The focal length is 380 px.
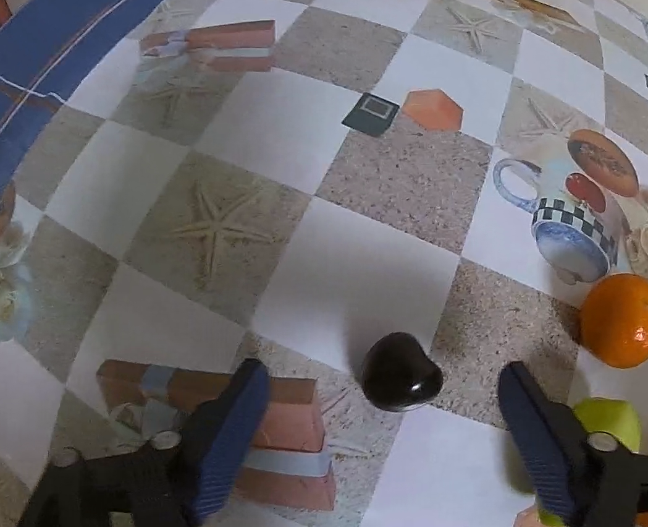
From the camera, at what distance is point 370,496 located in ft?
0.394

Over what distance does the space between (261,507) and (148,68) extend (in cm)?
23.2

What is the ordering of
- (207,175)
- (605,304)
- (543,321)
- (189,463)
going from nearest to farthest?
(189,463), (605,304), (543,321), (207,175)

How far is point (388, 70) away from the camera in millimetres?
182

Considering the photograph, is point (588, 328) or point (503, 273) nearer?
point (588, 328)

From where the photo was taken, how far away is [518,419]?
87 millimetres

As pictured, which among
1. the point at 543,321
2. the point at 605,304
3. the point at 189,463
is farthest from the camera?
the point at 543,321

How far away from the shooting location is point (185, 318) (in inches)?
5.63

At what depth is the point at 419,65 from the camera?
184 mm

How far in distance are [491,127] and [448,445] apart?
15.0 centimetres

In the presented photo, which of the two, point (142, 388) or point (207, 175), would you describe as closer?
point (142, 388)

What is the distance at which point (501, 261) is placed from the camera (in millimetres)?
148

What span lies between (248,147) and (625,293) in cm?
17.4

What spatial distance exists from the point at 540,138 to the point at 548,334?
0.342 feet

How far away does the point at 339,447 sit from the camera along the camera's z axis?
12.7 cm

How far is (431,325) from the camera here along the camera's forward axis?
0.463ft

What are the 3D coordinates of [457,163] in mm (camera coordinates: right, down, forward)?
(61, -46, 163)

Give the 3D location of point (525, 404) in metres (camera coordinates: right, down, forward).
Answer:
(0.051, 0.037, 0.083)

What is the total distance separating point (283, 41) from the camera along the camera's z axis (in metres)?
0.192

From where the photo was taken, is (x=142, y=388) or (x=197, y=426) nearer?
(x=197, y=426)

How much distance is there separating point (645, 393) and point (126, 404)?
233mm

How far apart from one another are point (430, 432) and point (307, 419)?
4.6cm

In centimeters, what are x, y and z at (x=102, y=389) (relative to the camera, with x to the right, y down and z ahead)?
(-9.4, 5.1, 13.3)
